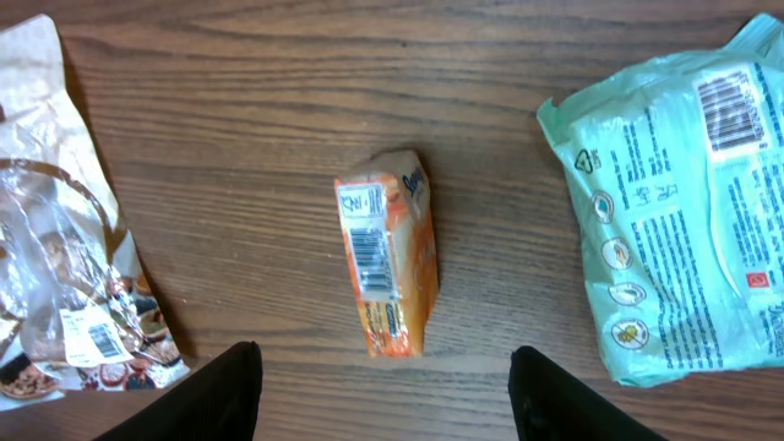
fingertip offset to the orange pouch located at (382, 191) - 0.2 centimetres to the left; 2.2 centimetres up; 5.7 centimetres forward
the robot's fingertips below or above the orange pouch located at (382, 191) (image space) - below
